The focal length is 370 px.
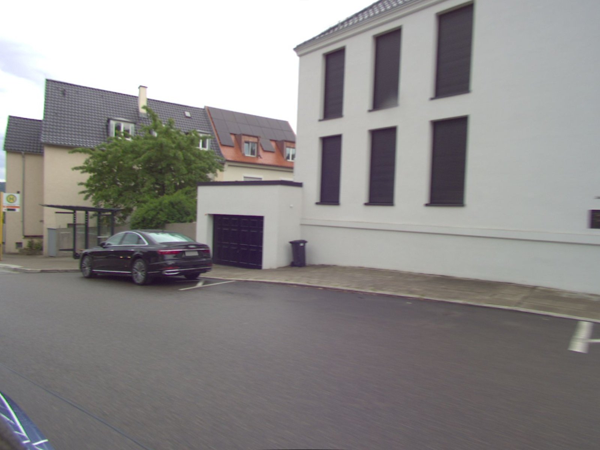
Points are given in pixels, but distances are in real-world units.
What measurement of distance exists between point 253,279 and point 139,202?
44.2 ft

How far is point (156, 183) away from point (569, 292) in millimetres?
19206

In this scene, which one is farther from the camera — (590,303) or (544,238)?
(544,238)

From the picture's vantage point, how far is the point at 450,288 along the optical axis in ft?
28.5

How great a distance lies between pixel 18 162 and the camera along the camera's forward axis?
26.5 meters

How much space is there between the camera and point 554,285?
829 cm

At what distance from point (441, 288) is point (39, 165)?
2933 cm

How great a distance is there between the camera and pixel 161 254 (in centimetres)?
976

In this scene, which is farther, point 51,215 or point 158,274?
point 51,215

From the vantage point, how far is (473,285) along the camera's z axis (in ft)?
28.3

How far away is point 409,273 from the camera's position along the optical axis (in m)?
10.6

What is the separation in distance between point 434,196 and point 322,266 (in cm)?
449

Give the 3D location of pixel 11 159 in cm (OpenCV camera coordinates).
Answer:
(-2000, -440, 2631)

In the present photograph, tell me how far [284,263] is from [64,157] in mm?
18257

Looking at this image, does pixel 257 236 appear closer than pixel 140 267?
No

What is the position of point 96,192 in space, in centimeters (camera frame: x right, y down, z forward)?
(-1094, -168, 2033)

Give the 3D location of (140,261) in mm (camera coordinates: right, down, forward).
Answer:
(-4307, 955, 10211)

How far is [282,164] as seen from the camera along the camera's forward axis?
31747 millimetres

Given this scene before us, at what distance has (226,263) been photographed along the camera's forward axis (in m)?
15.1

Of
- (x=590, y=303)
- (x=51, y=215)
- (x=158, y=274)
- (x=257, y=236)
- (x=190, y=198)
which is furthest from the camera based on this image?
(x=51, y=215)

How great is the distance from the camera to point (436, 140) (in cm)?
1037

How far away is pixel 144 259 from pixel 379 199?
707 centimetres

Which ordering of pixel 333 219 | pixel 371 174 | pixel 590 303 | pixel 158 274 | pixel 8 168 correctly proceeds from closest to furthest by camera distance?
pixel 590 303
pixel 158 274
pixel 371 174
pixel 333 219
pixel 8 168
